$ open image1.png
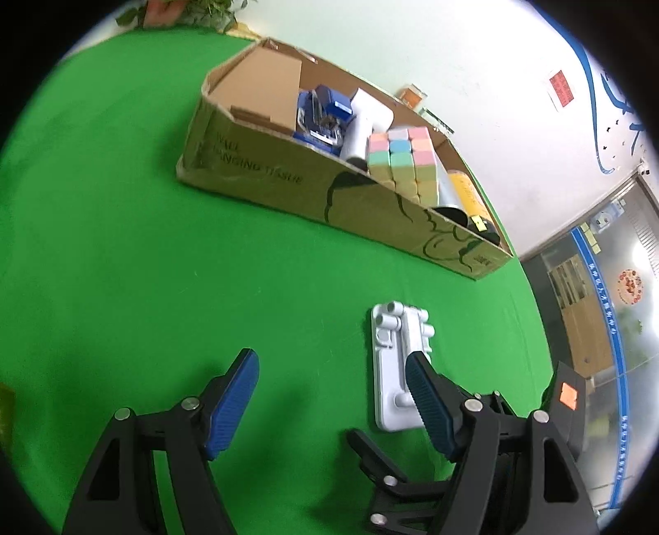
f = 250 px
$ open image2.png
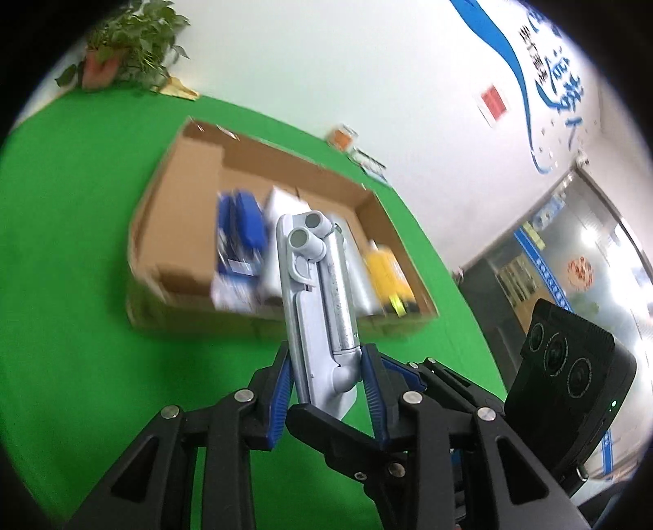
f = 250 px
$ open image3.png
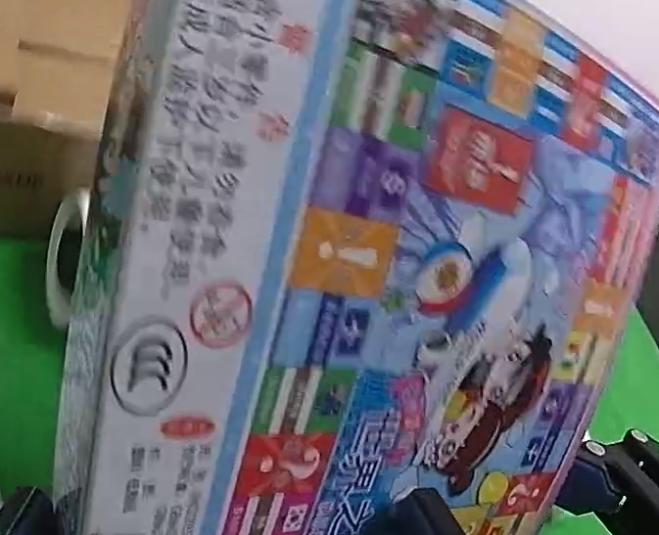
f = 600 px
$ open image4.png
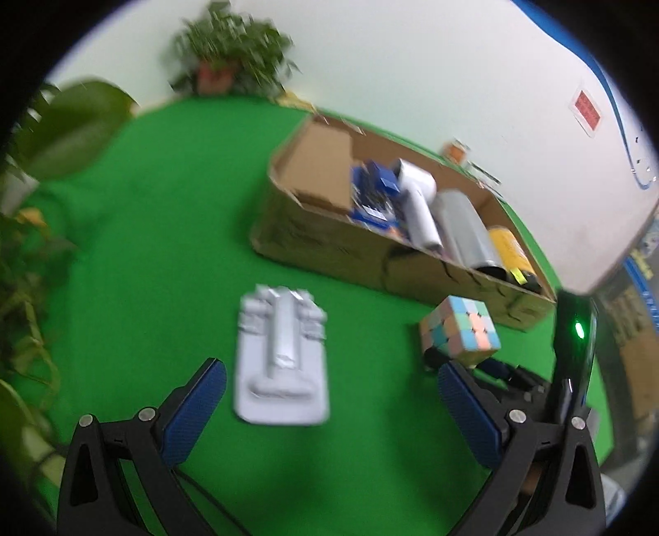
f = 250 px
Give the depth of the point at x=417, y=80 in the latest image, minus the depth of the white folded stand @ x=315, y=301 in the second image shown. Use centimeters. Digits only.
58.5

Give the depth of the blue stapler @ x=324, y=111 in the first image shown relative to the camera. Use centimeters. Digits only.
20.6

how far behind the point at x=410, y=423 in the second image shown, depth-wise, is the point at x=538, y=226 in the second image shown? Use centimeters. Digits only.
167.3

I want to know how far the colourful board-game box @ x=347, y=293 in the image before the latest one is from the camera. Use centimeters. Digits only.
10.1

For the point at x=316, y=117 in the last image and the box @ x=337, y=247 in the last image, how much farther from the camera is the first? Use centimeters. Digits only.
19.3

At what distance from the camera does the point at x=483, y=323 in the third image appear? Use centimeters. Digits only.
11.9

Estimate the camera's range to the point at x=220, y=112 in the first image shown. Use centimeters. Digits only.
13.0

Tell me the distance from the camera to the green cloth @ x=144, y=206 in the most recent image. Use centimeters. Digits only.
25.5

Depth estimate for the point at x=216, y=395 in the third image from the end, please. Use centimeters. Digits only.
21.4

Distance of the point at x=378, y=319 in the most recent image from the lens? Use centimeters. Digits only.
25.9

